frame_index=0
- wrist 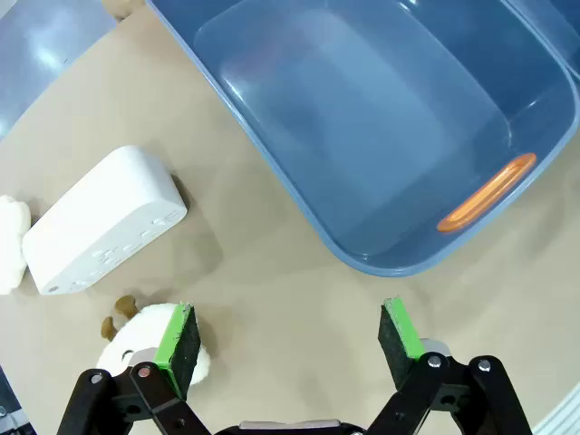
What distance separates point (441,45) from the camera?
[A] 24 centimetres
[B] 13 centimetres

[A]

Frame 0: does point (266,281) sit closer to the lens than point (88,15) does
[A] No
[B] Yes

[B]

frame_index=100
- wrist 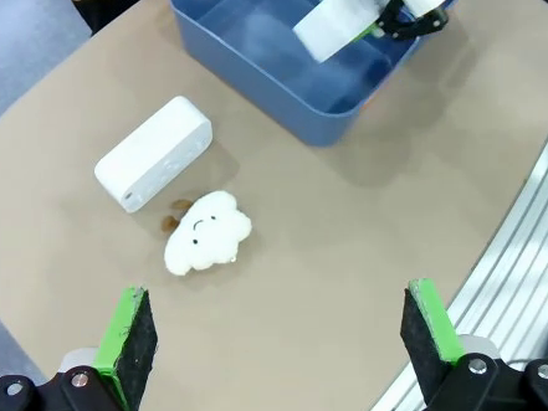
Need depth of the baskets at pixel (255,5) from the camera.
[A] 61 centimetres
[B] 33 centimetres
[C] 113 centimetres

[A]

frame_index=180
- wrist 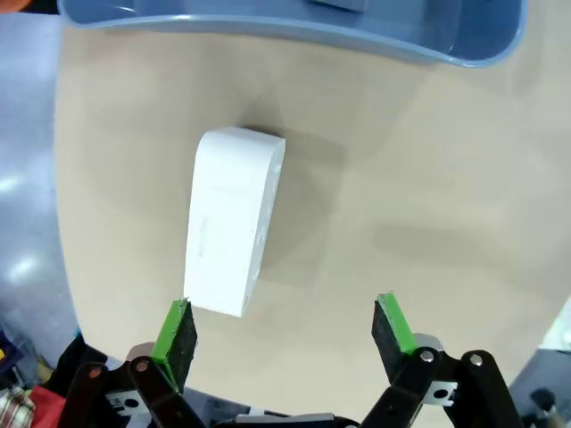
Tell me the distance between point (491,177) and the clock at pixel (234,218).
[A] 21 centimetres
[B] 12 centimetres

[A]

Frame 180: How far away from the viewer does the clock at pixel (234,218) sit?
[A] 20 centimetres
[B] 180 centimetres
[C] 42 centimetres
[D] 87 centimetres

[A]

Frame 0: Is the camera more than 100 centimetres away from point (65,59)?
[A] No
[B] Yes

[B]

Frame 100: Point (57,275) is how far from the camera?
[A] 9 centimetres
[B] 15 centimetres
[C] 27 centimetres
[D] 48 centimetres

[D]

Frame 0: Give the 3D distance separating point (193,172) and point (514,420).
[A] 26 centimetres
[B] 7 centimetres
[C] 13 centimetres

[A]

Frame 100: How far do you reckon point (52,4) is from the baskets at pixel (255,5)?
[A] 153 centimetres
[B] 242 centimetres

[A]

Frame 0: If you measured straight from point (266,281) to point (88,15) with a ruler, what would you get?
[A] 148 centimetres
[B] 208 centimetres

[B]

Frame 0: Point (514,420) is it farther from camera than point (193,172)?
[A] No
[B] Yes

[A]

